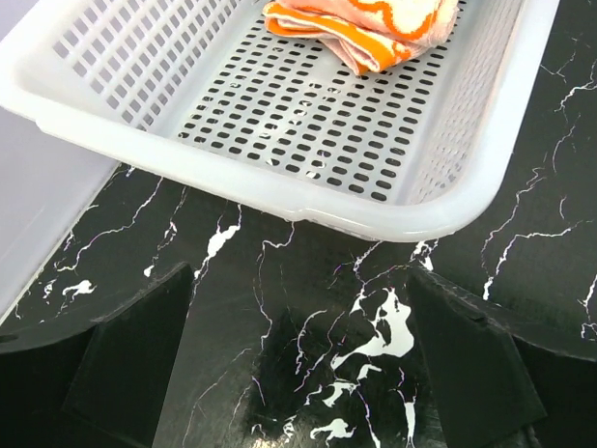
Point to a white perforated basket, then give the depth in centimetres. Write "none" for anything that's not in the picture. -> column 380, row 219, 13.4 cm
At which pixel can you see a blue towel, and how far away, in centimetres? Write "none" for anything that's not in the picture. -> none
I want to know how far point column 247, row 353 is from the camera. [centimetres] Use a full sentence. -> Point column 247, row 353 appears at a camera distance of 22.2 cm.
